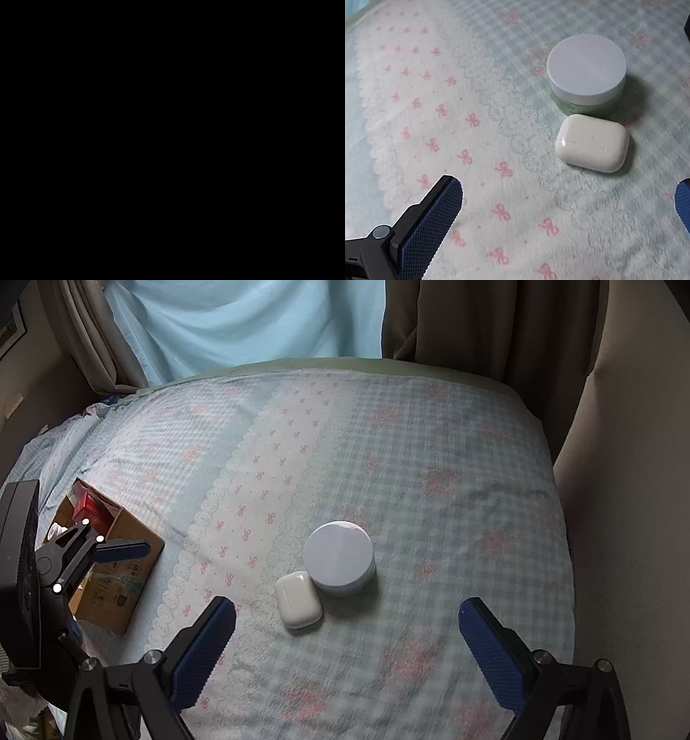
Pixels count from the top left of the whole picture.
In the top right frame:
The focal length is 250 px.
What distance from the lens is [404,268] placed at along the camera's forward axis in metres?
0.071

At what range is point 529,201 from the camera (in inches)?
7.96

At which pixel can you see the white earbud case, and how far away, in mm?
(593, 143), 191 mm

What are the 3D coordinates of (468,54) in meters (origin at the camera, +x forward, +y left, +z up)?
(0.284, 0.060, 0.098)

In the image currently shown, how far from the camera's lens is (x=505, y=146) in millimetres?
226

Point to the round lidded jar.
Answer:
[586,76]

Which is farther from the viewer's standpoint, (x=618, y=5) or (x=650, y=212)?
(x=618, y=5)

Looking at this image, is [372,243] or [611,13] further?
[611,13]

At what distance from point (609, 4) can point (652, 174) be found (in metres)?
0.218

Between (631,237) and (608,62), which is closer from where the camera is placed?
(631,237)

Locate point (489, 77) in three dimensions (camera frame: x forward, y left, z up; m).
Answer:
(0.262, 0.031, 0.065)

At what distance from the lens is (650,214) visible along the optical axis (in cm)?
17.3

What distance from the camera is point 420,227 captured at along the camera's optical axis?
0.085 m

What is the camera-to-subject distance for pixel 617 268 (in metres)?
0.164

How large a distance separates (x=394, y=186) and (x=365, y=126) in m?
0.098

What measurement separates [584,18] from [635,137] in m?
0.159

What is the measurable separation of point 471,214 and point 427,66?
7.37 inches

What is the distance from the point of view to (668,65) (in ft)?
0.710

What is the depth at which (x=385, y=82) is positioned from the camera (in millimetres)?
301
